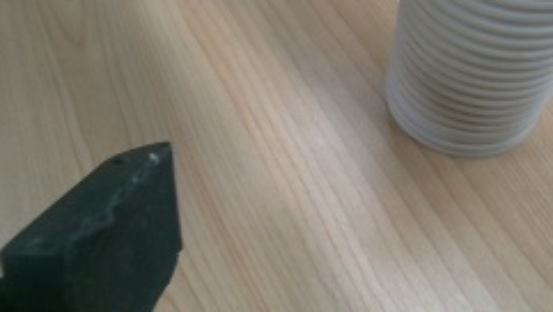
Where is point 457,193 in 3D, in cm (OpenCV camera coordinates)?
(7.7, 1.6, 20.4)

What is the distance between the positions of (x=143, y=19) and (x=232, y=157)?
104mm

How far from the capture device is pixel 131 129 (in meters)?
0.236

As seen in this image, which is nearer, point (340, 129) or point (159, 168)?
point (159, 168)

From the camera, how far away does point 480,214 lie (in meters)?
0.198

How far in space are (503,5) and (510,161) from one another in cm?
9.0

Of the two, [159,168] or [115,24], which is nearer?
[159,168]

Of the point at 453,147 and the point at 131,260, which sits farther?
the point at 453,147

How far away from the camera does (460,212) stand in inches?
7.85

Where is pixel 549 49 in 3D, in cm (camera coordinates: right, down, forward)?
(9.2, -3.6, 15.7)

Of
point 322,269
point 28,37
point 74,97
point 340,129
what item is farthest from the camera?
point 28,37

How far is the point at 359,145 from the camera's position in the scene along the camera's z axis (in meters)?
0.222

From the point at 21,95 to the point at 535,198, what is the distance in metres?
0.240

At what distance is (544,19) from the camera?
0.474 ft

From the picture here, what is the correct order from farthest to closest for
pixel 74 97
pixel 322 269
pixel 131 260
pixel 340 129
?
pixel 74 97, pixel 340 129, pixel 322 269, pixel 131 260

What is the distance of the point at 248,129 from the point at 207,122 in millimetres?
20

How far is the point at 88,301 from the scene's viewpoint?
6.9cm

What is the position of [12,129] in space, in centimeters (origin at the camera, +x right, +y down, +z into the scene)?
(-11.8, -1.2, 24.1)

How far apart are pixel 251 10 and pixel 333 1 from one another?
46mm

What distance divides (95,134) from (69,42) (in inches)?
2.54

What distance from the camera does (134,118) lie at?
23.9 centimetres

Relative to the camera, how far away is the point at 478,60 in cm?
16.5

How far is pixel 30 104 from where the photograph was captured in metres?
0.248
